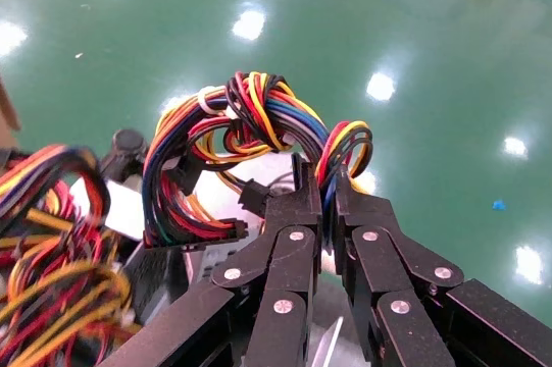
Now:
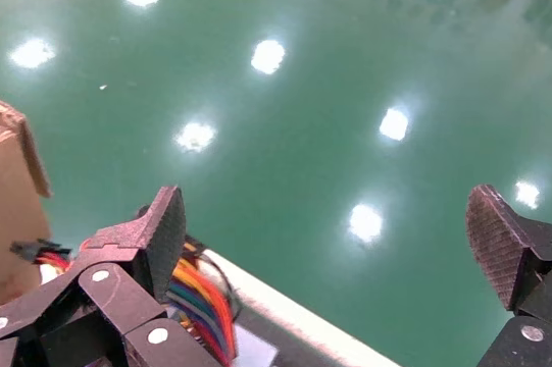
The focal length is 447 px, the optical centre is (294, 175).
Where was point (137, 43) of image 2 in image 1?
[110, 8]
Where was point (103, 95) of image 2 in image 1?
[79, 63]
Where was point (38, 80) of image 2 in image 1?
[9, 51]
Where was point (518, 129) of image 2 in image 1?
[506, 77]
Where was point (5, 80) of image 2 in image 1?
out of view
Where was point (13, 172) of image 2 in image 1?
out of view
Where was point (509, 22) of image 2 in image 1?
out of view
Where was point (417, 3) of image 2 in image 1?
out of view
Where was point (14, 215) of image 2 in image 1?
out of view
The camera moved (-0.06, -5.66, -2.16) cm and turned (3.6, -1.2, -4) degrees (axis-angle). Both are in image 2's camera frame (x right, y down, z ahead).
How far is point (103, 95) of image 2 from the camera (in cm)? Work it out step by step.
Same point in image 1: (79, 63)
Lens distortion: small
With the camera's turn undone = (79, 63) rotated by (-3.6, 1.2, 4) degrees = (101, 79)
Parallax in y = 79 − 95 = -16 px
Pixels from centre = 79 − 175 = -96 px
Depth = (focal length × move down − pixels from centre × move ahead) ÷ parallax = (447 × (-5.66) − (-96) × (-2.16)) ÷ (-16) = (-2530.02 − 207.36) ÷ (-16) = -2737.38 ÷ (-16) = 171.1 cm
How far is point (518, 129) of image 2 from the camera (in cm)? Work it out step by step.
Same point in image 1: (506, 77)
Lens distortion: small
With the camera's turn undone = (506, 77) rotated by (-3.6, 1.2, 4) degrees = (521, 120)
Parallax in y = 120 − 129 = -9 px, too small to triangulate
Depth by eye ≈ 271.6 cm
